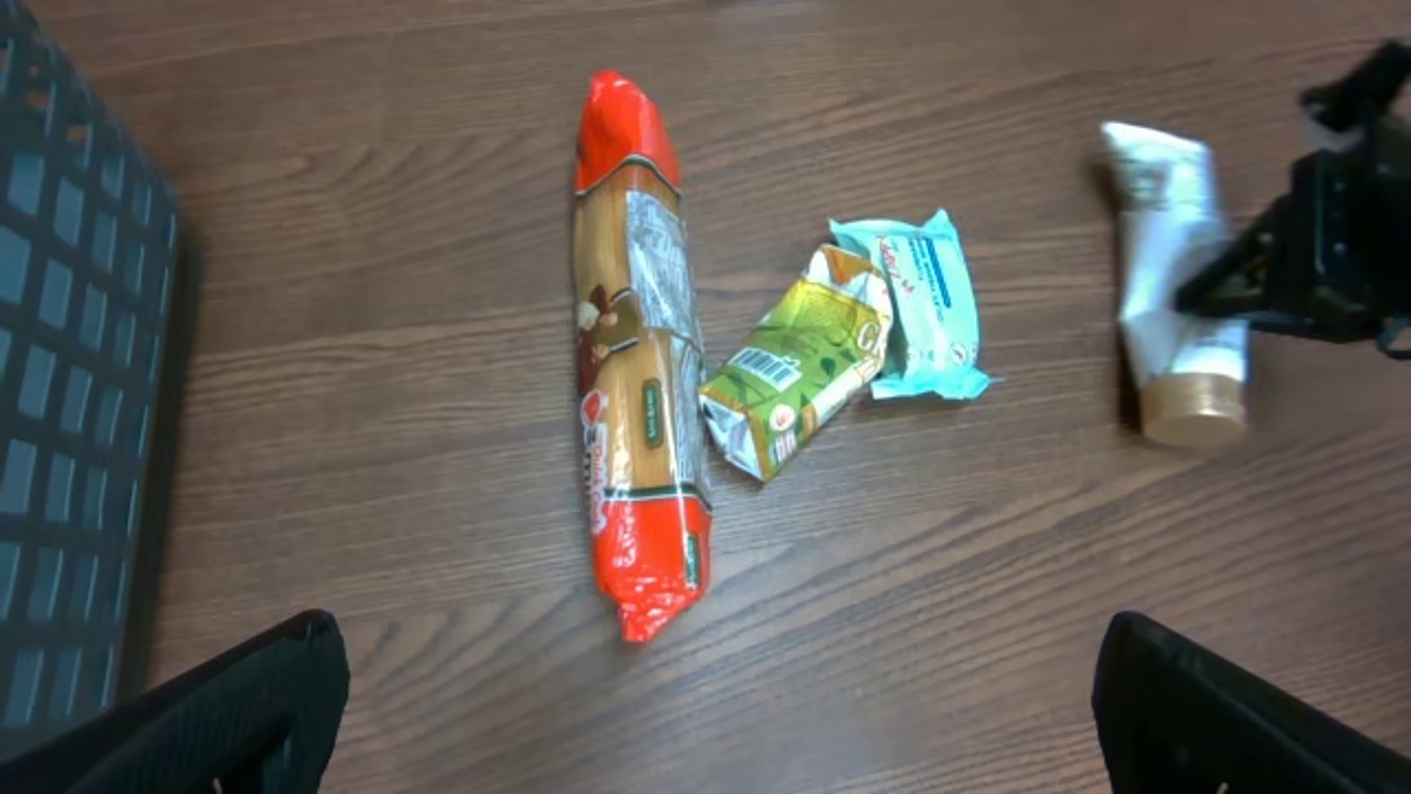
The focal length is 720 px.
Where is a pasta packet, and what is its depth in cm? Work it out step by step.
Pixel: (781, 387)
Opposite edges: (726, 455), (881, 271)
Size in the image = √((881 − 726)² + (455 − 271)²) = 241 px
True size ≈ 12.9 cm
Distance from the camera = focal length × true size ÷ size in the image = 720 × 12.9 ÷ 241 = 38.5 cm
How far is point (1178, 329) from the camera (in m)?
0.407
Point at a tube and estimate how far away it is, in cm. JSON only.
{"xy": [1187, 351], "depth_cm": 39.9}
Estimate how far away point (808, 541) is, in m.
0.391
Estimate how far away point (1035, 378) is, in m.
0.432
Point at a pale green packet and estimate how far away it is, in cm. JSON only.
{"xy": [933, 345], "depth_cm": 38.9}
